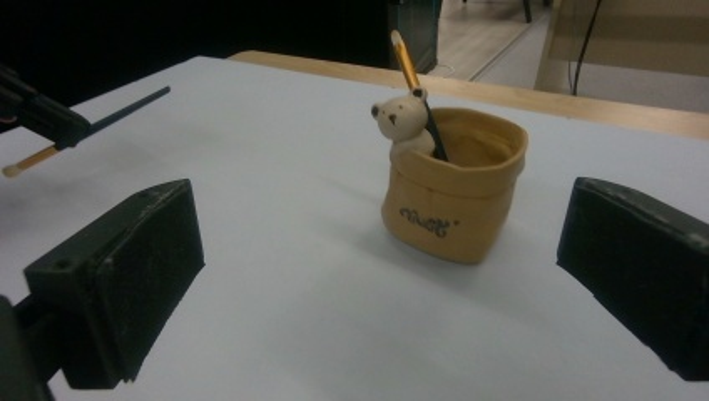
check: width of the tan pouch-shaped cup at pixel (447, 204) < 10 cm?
Yes

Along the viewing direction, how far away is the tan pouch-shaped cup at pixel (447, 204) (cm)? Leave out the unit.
20.8

